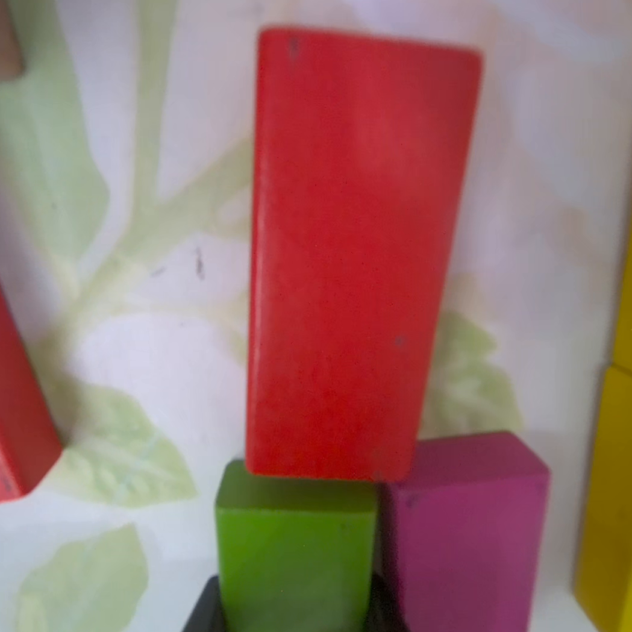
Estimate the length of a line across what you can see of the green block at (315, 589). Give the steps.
True span ≈ 2.9 cm
Edges: (220, 582), (369, 593)
Span in pixels = √((369 - 220)² + (593 - 582)²) = 149 px
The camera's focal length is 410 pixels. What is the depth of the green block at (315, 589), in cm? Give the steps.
Depth = focal length · true span / span in pixels = 410 · 2.9 / 149 = 8.0 cm
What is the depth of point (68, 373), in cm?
7.9
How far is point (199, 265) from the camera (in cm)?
7.3
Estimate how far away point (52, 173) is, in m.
0.067
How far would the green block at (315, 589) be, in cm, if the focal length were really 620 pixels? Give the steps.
Depth = focal length · true span / span in pixels = 620 · 2.9 / 149 = 12.1 cm
